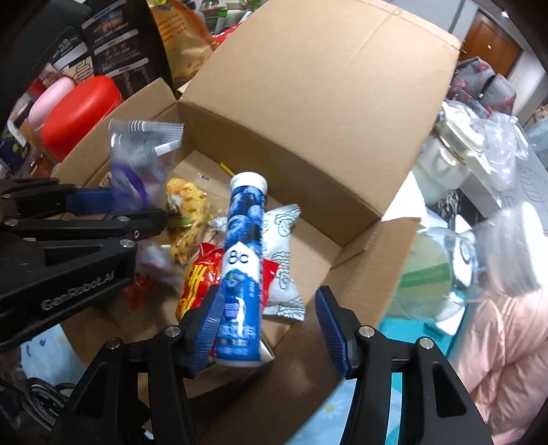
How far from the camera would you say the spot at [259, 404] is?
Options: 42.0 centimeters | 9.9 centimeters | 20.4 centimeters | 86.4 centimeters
9.9 centimeters
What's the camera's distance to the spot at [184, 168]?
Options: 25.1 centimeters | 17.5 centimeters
25.1 centimeters
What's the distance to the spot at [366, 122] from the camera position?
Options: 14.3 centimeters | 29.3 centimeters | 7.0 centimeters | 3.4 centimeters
14.3 centimeters
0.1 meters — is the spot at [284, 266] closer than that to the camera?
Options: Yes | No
No
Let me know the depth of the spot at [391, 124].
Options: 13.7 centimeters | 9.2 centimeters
13.7 centimeters
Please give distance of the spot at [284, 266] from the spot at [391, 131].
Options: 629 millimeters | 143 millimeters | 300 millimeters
143 millimeters
